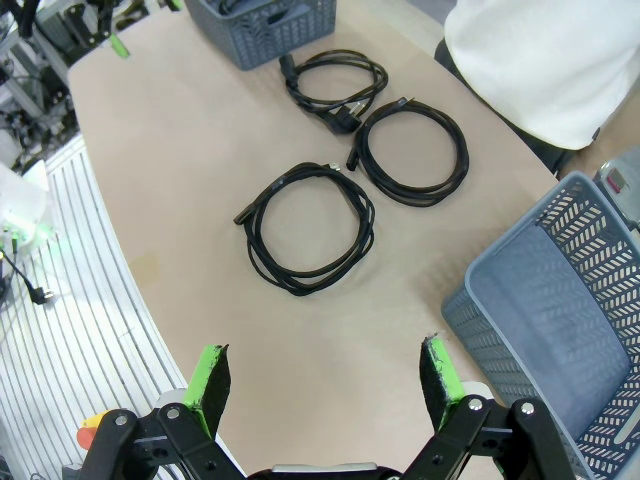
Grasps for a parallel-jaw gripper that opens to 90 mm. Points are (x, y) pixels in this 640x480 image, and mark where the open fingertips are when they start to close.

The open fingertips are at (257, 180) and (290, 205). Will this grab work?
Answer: Yes

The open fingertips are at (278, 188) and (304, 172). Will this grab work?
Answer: No

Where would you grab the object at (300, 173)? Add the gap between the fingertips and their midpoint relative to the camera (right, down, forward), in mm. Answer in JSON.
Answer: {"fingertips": [[258, 272], [280, 254]], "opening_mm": 35, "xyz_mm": [-63, 20, 446]}

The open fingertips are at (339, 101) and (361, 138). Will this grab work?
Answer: Yes

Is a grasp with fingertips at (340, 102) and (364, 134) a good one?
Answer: Yes

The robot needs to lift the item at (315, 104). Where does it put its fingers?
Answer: [[294, 119], [318, 96]]

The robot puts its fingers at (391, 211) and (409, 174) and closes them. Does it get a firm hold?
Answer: Yes

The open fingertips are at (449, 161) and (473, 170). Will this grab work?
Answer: Yes

